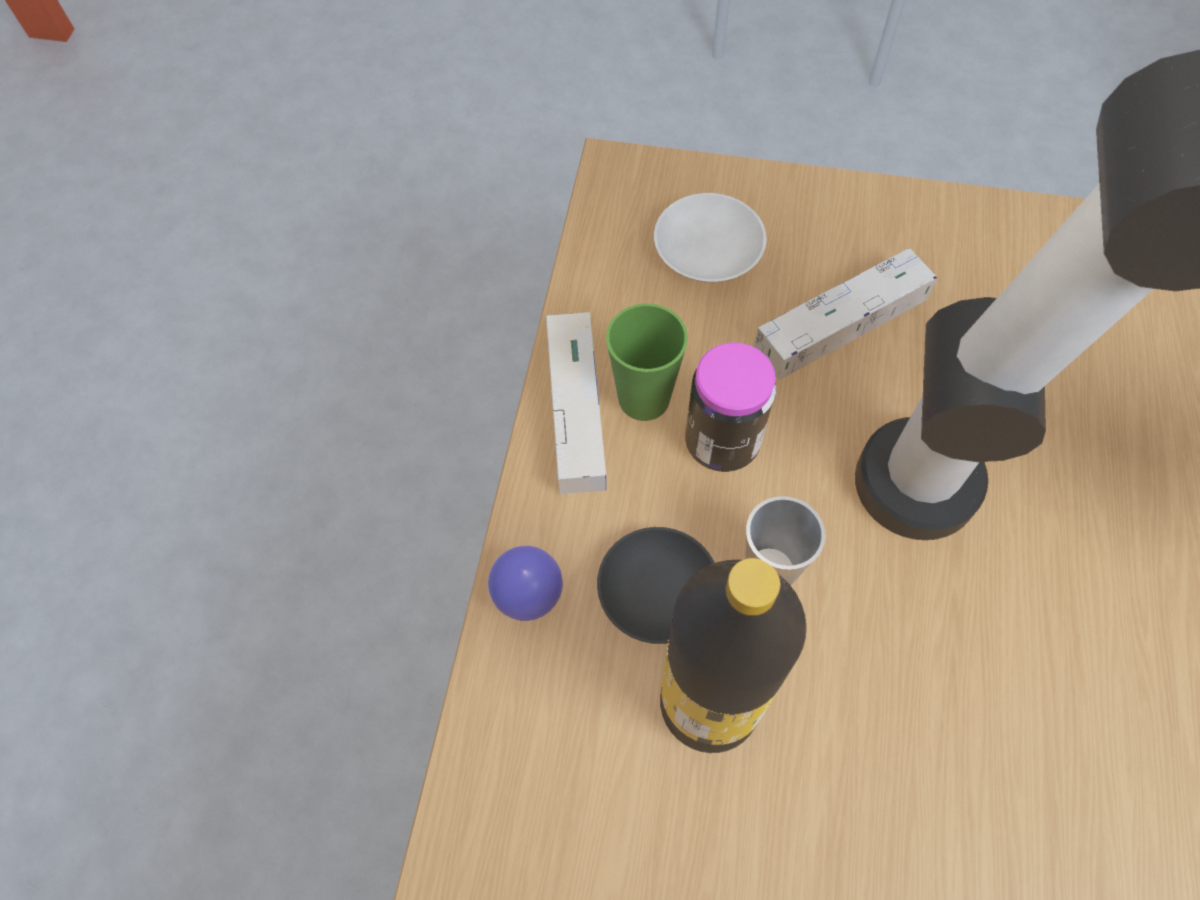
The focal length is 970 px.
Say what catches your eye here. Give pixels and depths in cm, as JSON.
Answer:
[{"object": "bowl", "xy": [710, 237], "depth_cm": 107.4}, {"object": "bottle", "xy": [729, 652], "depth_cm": 60.2}]

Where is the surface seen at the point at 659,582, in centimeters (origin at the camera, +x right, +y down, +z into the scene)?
(5.5, 12.2, 89.2)

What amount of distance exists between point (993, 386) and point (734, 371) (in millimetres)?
223

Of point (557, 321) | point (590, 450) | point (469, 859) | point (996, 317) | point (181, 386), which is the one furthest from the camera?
point (181, 386)

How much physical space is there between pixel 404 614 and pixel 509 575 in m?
0.949

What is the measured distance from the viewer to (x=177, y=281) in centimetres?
207.0

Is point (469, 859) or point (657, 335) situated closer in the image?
point (469, 859)

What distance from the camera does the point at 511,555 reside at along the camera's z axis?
2.776 ft

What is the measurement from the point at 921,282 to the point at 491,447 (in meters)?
1.045

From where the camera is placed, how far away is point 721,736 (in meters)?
0.759

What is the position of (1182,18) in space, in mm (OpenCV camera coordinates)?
(1436, -1064, 2384)

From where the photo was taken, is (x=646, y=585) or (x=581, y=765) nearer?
(x=581, y=765)

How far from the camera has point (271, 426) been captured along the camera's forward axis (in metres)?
1.904

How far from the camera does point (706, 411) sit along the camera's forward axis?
0.857 metres

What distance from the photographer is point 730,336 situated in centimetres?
101.9

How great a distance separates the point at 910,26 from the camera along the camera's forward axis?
2.388 meters

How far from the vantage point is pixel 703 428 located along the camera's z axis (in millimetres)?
883

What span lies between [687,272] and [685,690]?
1.682 ft
